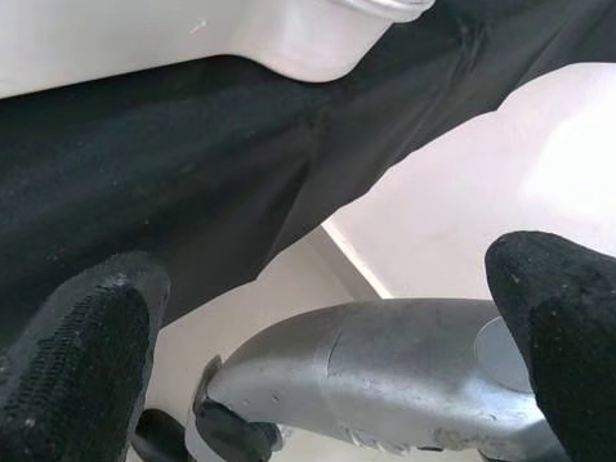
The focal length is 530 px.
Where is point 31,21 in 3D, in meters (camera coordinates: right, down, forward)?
(-0.071, -0.054, 0.129)

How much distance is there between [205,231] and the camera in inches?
8.10

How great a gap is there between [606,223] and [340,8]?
0.670 meters

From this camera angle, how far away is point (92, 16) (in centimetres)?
14.0

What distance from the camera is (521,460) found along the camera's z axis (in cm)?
31.5

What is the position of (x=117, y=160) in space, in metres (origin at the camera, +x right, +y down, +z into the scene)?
(-0.060, -0.022, 0.161)

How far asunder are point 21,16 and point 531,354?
0.137m

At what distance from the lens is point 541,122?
69.9 centimetres

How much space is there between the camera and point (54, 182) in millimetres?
148

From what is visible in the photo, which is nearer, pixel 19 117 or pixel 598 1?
pixel 19 117

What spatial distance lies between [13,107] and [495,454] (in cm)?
30.8

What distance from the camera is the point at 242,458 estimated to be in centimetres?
54.4

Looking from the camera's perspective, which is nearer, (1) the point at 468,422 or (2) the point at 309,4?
(2) the point at 309,4

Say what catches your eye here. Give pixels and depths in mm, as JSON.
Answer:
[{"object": "support", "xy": [138, 191], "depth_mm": 163}]

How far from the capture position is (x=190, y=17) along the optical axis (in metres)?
0.167

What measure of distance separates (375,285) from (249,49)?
0.928m

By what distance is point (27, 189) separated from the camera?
0.143 meters

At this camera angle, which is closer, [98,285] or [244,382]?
[98,285]
